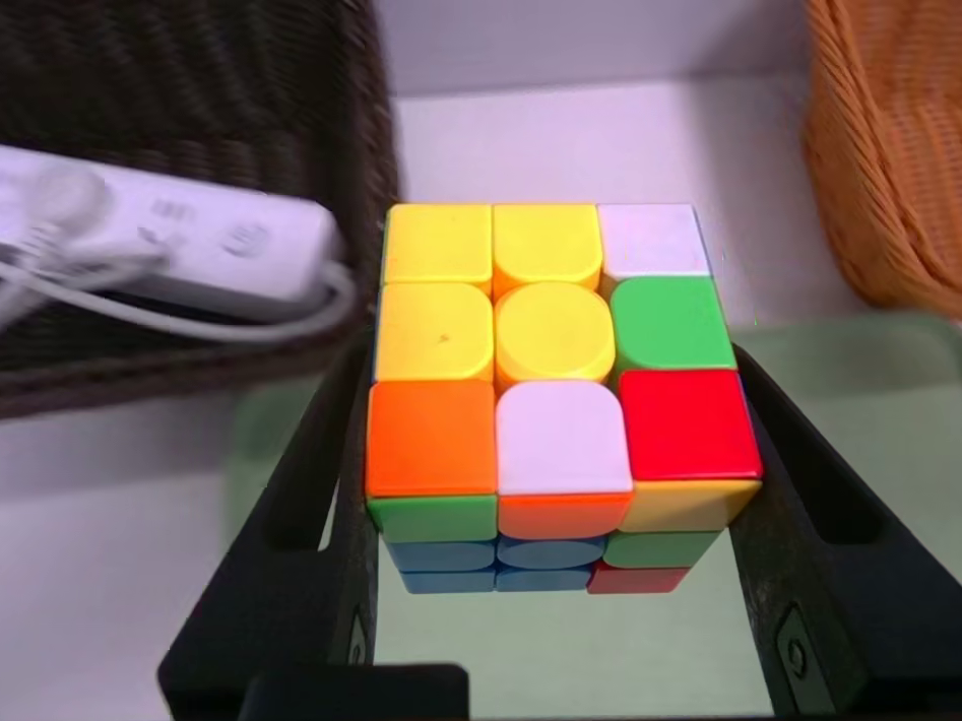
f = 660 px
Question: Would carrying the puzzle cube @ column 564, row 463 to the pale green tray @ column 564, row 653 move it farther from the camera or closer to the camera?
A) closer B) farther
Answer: B)

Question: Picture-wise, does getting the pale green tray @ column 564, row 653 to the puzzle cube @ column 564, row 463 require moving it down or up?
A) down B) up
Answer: B)

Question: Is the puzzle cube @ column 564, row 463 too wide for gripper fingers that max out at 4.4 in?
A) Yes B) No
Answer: B)

